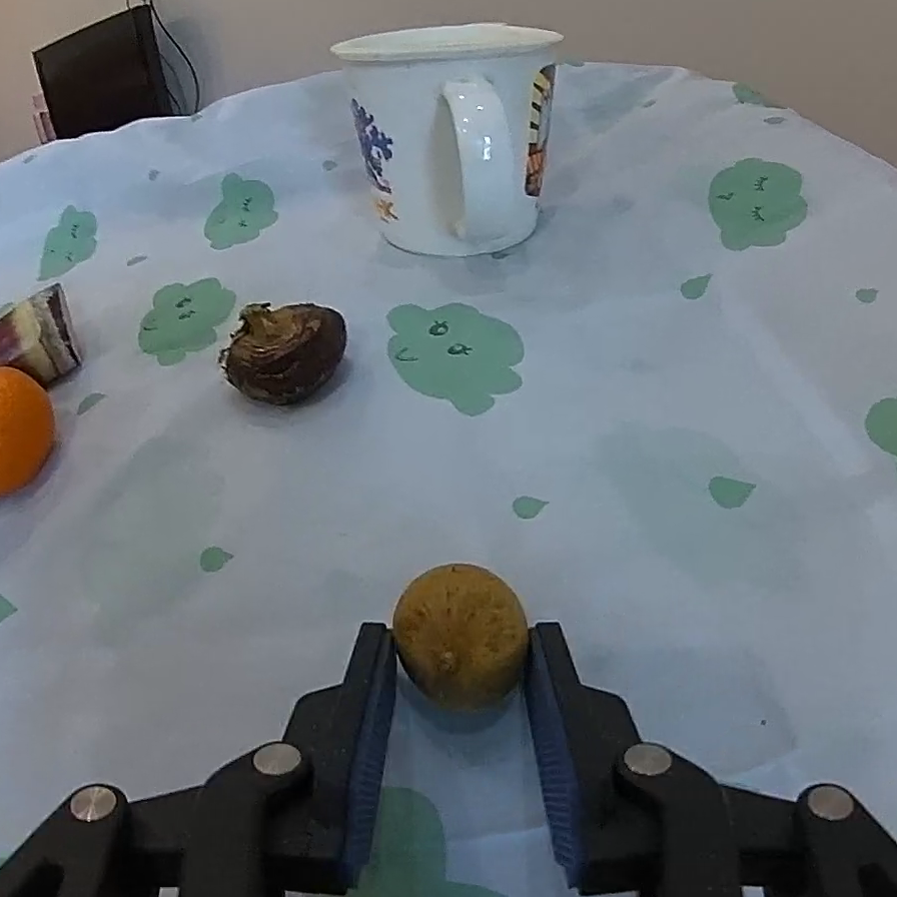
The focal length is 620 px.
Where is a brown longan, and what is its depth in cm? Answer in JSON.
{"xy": [461, 646], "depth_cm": 10.8}
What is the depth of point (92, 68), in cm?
134.9
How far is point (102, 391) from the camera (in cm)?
20.4
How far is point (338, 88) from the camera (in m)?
0.317
